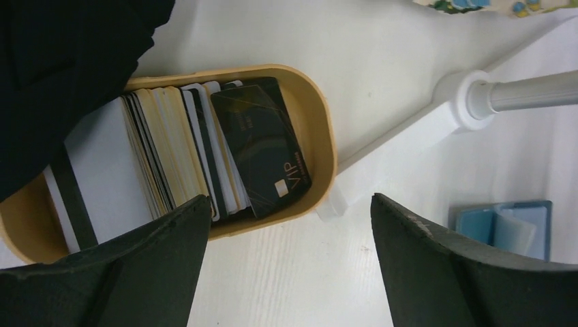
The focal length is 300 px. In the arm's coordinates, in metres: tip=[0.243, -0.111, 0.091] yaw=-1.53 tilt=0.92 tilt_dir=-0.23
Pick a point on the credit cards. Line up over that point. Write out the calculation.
Credit cards: at (170, 150)
Spot straight below the gripper: (264, 191)
Offset right in the picture ≈ -0.059 m
Offset up in the picture ≈ 0.027 m
Picture right, in the arm's axes = (cos(yaw), sin(yaw)) = (cos(-1.53), sin(-1.53)) = (0.041, -0.999)
Picture up, in the arm's axes = (-sin(yaw), cos(yaw)) = (0.999, 0.041)
Move = offset right × picture right + offset up × picture up = -0.059 × (0.041, -0.999) + 0.027 × (0.999, 0.041) = (0.025, 0.060) m
Target = tip + move = (0.243, -0.111) + (0.025, 0.060) = (0.268, -0.051) m
Length of the move = √(0.025² + 0.060²) = 0.065 m
Already lined up (within 0.02 m)? 0.065 ≥ 0.02, so no
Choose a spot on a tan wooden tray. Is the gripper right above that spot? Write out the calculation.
Tan wooden tray: at (326, 136)
Spot straight below the gripper: (264, 191)
Offset right in the picture ≈ 0.043 m
Offset up in the picture ≈ 0.037 m
Picture right, in the arm's axes = (cos(yaw), sin(yaw)) = (cos(-1.53), sin(-1.53)) = (0.041, -0.999)
Picture up, in the arm's axes = (-sin(yaw), cos(yaw)) = (0.999, 0.041)
Move = offset right × picture right + offset up × picture up = 0.043 × (0.041, -0.999) + 0.037 × (0.999, 0.041) = (0.039, -0.041) m
Target = tip + move = (0.243, -0.111) + (0.039, -0.041) = (0.282, -0.152) m
Length of the move = √(0.039² + (-0.041)²) = 0.057 m
Lined up (within 0.02 m)? 0.057 ≥ 0.02, so no
